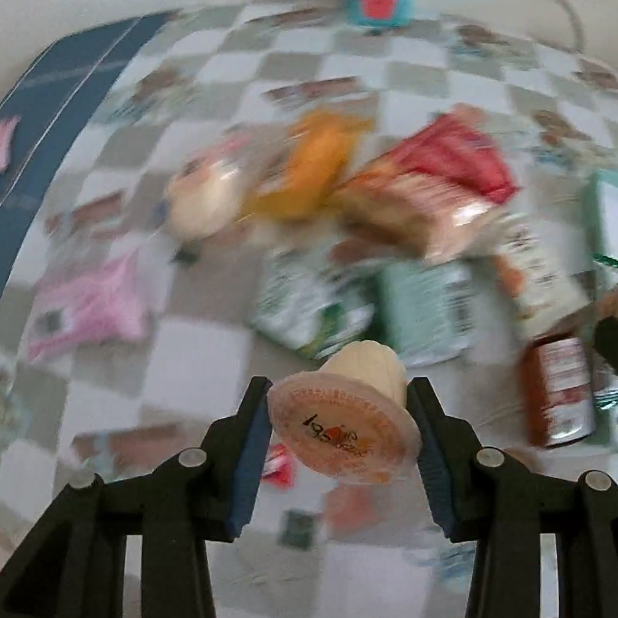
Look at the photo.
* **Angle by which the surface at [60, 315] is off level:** 13 deg
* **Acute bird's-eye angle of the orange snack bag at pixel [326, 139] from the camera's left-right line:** 59 deg
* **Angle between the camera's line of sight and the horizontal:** 71 deg
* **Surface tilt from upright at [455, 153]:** 75 deg
